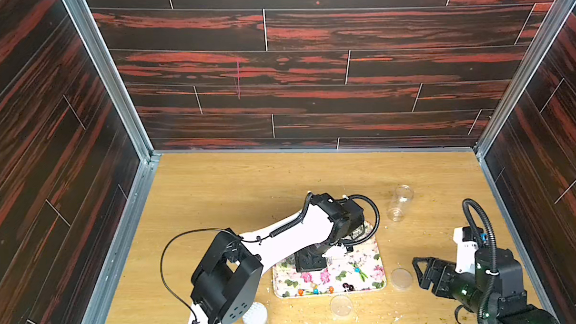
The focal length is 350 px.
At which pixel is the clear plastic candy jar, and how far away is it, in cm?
(402, 195), 99.8 cm
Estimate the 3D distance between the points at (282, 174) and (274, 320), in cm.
47.6
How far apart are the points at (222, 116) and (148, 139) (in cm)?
29.7
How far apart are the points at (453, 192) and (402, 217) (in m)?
0.205
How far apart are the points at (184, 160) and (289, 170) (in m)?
0.372
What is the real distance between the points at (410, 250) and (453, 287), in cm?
31.5
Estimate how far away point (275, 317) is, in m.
0.871
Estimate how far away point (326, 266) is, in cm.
80.1
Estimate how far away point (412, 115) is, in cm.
112.3
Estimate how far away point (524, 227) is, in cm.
102.7
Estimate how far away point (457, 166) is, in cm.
117.6
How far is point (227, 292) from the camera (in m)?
0.521
